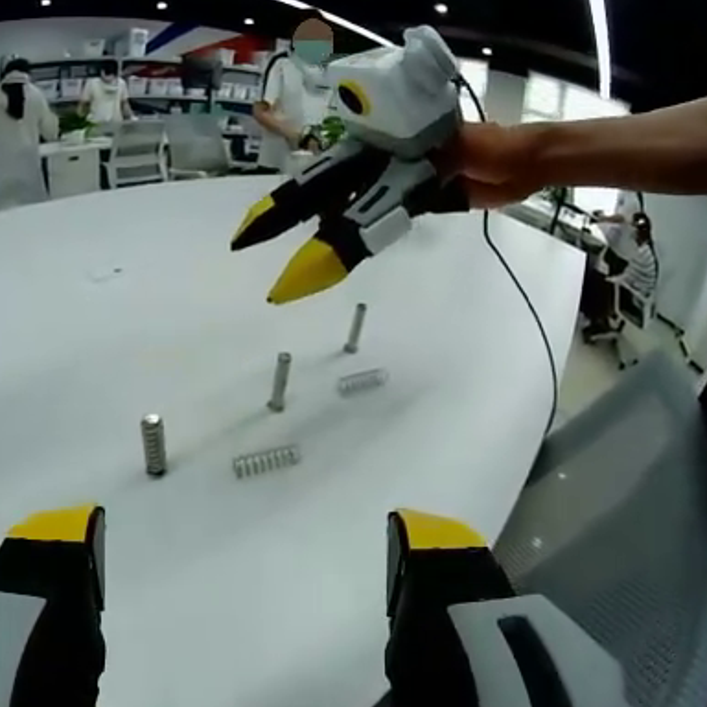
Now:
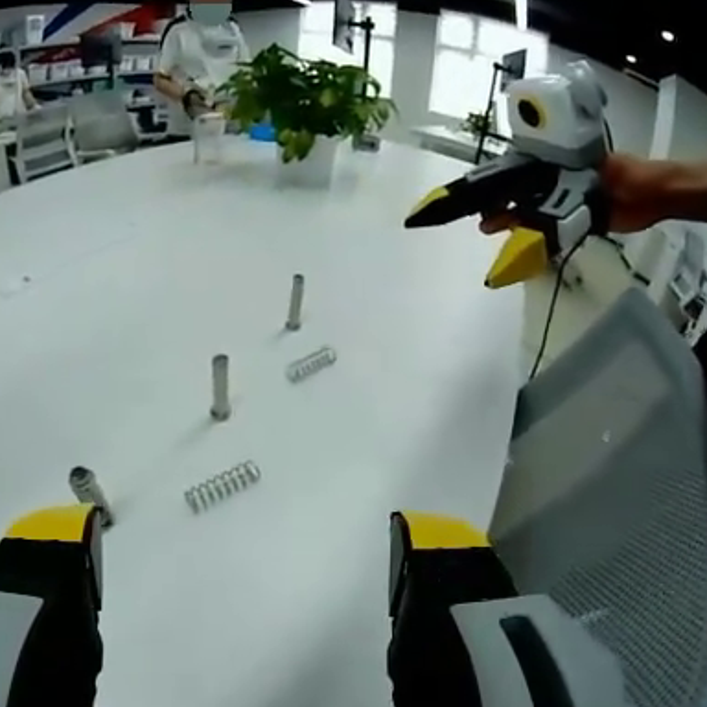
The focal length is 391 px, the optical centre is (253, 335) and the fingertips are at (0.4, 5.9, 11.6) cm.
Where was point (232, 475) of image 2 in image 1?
[277, 454]
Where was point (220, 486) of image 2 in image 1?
[264, 461]
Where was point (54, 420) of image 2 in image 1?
[117, 393]
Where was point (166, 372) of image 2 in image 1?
[233, 366]
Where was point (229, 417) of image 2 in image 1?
[283, 410]
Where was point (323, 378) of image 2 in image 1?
[370, 395]
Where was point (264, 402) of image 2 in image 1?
[314, 403]
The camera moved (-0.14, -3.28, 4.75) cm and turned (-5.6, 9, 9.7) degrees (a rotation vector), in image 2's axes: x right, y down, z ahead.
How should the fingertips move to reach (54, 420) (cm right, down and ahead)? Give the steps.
In image 1: (117, 393)
Lens distortion: too large to triangulate
Depth ≈ 28.9 cm
Right of the camera ≈ -16.5 cm
Down from the camera ≈ 7.1 cm
From the fingertips = (right, down, depth) - fingertips = (-16.5, 7.1, 28.9) - (0.4, 5.9, 11.6) = (-16.9, 1.2, 17.3) cm
Between the fingers? no
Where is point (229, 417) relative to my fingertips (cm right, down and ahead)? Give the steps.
In image 1: (283, 410)
Lens distortion: small
With the camera's turn undone = (283, 410) rotated by (5.6, -9, -9.7) degrees = (231, 370)
Parallax in y = 370 - 417 = -47 px
Pixels from centre = 370 - 335 = 35 px
Depth = (focal length × move down - pixels from centre × move ahead) / parallax = (391 × (-3.28) - 35 × 4.75) / (-47) = (-1282.48 - 166.25) / (-47) = -1448.73 / (-47) = 30.8 cm
Right of the camera = (x - centre x) × depth / focal length = (229 - 253) × 30.8 / 391 = -1.9 cm
Down from the camera = (y - centre y) × depth / focal length = (417 - 335) × 30.8 / 391 = 6.5 cm
From the fingertips = (right, down, depth) - fingertips = (-1.9, 6.5, 30.8) - (0.4, 5.9, 11.6) = (-2.3, 0.6, 19.2) cm
Between the fingers? no
